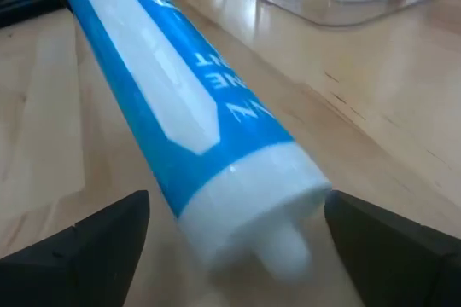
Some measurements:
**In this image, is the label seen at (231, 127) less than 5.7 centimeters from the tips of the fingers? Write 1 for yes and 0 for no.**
1

